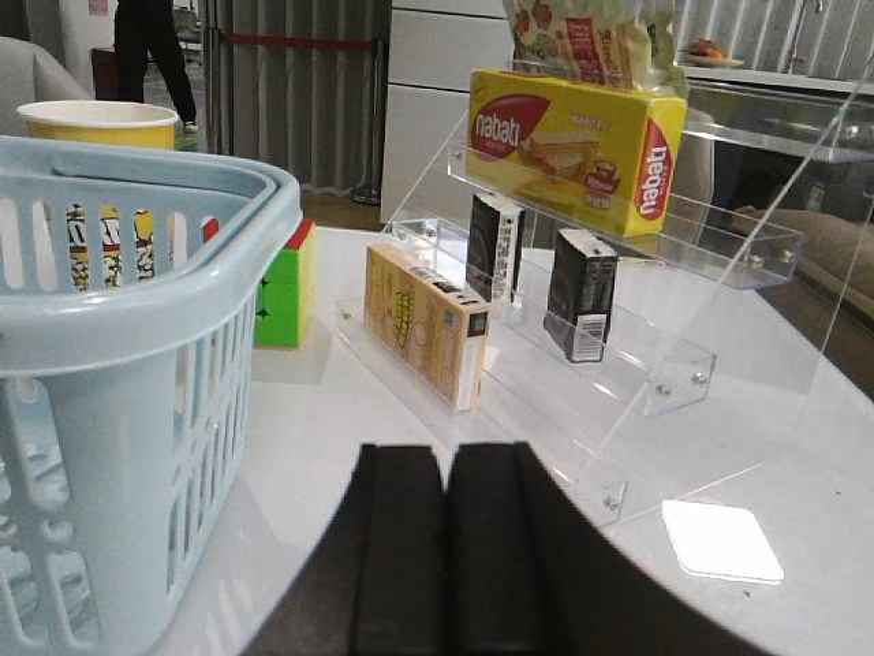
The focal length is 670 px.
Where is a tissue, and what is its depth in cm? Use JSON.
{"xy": [579, 295], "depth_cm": 41.4}
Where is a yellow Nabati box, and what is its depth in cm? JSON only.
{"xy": [574, 144], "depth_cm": 47.9}
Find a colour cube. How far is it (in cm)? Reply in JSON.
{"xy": [284, 287], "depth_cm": 56.0}
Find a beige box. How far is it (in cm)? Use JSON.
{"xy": [425, 321], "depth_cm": 51.3}
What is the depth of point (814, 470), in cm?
48.5
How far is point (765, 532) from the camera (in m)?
0.418
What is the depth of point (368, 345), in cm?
59.4
